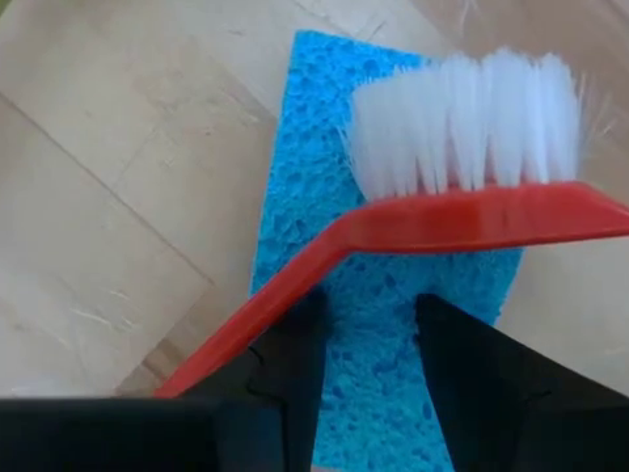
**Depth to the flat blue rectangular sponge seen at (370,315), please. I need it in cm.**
Depth: 10.7 cm.

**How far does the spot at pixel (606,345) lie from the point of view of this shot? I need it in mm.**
It's about 115 mm away.

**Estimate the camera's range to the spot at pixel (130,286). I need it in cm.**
About 12.0 cm from the camera.

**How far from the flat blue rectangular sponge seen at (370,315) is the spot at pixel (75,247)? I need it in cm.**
Around 8.3 cm.

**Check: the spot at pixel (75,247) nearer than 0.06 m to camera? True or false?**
false

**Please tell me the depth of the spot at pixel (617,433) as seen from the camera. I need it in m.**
That's 0.040 m.

